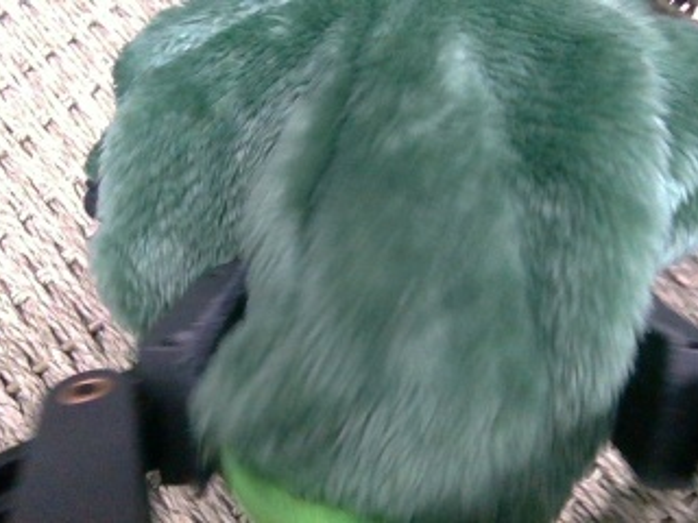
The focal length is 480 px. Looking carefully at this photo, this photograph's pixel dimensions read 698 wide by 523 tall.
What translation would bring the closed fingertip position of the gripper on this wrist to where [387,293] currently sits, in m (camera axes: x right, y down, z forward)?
(-0.007, -0.003, -0.041)

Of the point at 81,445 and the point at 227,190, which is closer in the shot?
the point at 81,445

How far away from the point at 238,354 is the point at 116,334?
0.106m

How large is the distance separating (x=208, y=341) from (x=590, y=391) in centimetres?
5.9

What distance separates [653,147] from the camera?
7.2 cm

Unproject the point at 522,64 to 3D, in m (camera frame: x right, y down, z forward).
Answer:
(0.030, -0.034, 0.080)

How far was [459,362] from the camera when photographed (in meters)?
0.069

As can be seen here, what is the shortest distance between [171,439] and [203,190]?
44 mm

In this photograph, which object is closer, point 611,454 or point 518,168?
point 518,168

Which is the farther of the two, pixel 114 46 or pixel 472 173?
pixel 114 46

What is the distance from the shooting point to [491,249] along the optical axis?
0.072 metres

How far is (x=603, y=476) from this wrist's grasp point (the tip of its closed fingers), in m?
0.090

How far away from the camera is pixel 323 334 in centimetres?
7.2

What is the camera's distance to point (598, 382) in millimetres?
69

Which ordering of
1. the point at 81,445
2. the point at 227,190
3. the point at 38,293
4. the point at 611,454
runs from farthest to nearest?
the point at 38,293 > the point at 611,454 > the point at 227,190 > the point at 81,445

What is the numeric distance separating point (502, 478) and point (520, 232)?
0.036m

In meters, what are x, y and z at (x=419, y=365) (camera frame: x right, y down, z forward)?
(0.010, 0.015, 0.069)

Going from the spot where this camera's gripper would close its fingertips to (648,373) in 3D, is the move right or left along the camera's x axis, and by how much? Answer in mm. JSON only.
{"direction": "right", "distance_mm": 33}

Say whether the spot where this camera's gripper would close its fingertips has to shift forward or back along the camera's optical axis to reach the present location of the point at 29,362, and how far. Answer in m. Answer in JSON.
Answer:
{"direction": "forward", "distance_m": 0.050}

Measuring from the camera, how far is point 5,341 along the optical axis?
0.165 m

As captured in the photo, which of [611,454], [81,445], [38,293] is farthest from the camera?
[38,293]

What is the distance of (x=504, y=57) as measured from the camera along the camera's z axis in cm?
8.1

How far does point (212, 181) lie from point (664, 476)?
0.090 meters

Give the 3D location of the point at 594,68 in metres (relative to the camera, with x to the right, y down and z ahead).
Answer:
(0.041, -0.032, 0.077)

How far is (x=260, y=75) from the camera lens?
9.0 cm

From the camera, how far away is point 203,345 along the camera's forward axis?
75 millimetres

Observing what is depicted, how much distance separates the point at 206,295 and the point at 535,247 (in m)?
0.054
